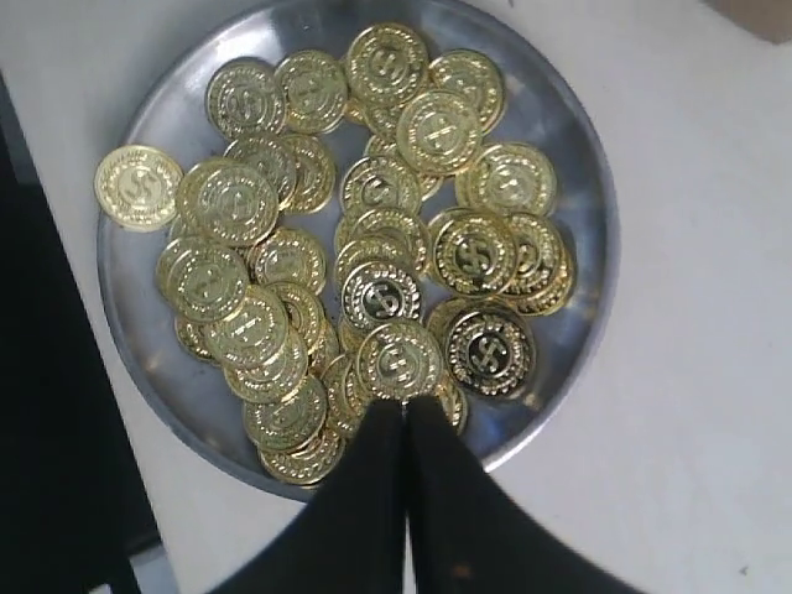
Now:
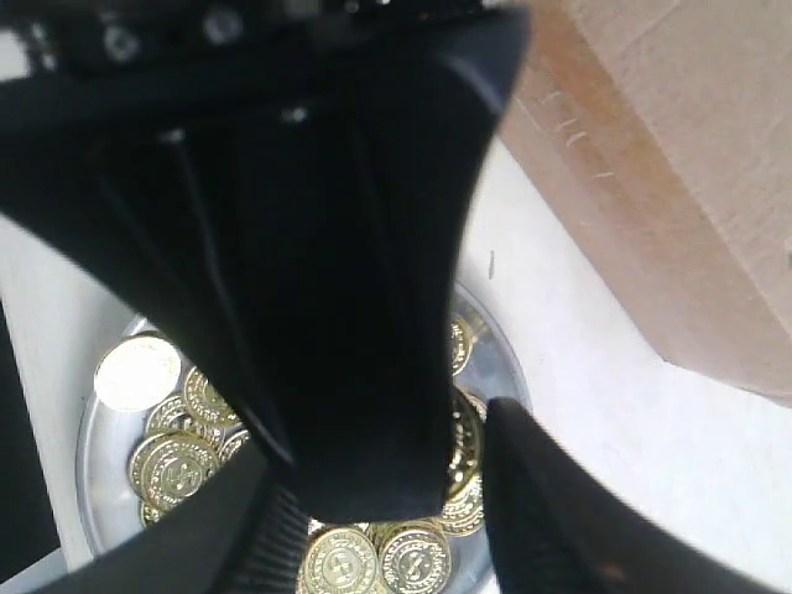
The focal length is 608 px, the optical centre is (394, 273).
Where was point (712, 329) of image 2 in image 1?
out of view
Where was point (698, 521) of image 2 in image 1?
out of view
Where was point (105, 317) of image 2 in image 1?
[118, 134]
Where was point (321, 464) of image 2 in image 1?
moved
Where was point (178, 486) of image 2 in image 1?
[204, 289]
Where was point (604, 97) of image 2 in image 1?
out of view
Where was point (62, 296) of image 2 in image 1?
[78, 121]
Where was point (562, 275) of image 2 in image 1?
out of view
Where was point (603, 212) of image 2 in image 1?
out of view
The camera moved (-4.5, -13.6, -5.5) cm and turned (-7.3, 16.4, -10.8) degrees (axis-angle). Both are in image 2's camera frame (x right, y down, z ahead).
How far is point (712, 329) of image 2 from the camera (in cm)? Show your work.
Match in image 1: out of view, so can't triangulate
Depth: about 24.0 cm
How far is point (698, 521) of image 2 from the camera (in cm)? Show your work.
Match in image 1: out of view, so can't triangulate
Depth: about 32.2 cm
